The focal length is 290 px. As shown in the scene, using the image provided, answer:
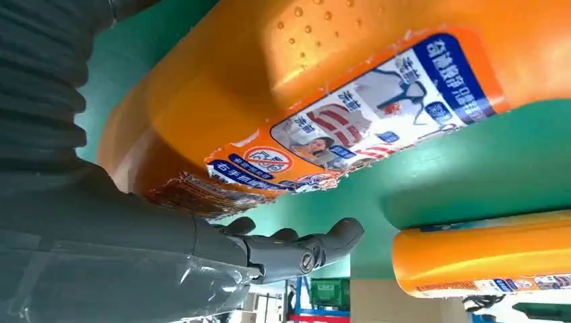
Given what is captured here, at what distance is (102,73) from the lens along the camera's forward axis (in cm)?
15.9

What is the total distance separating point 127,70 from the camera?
0.510 feet

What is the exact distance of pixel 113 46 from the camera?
14.2cm

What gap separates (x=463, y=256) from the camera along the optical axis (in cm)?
27.5

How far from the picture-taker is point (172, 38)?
0.441 feet

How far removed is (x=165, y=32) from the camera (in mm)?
131

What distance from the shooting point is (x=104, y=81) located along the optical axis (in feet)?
0.540

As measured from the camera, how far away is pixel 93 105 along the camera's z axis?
0.186 metres

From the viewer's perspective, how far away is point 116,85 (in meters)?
0.167
